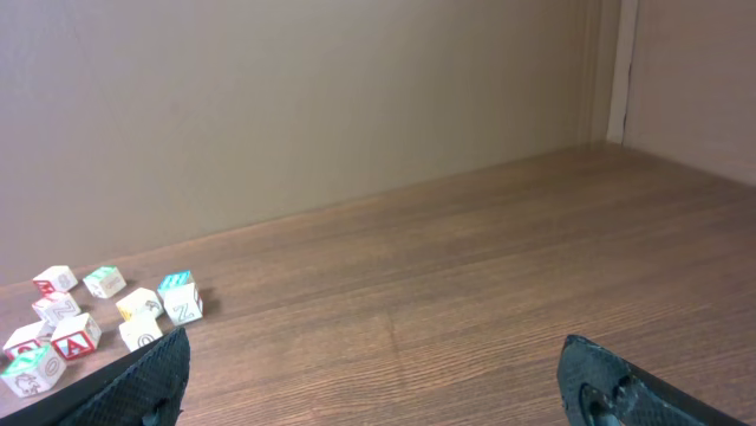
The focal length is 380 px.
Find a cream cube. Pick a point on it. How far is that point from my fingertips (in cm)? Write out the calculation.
Where the fingertips would meet: at (373, 352), depth: about 9.5 cm
Cream cube: at (103, 282), depth: about 49.0 cm
Forward = object depth - fingertip depth = 49.0 - 9.5 = 39.5 cm
Right of the fingertips: about -35.0 cm
Down from the fingertips: about 5.6 cm
Distance = sqrt(forward^2 + right^2 + down^2) = sqrt(39.5^2 + (-35.0)^2 + 5.6^2) = 53.1 cm
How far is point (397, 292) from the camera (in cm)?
40.6
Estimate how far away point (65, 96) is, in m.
0.502
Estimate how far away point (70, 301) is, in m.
0.464
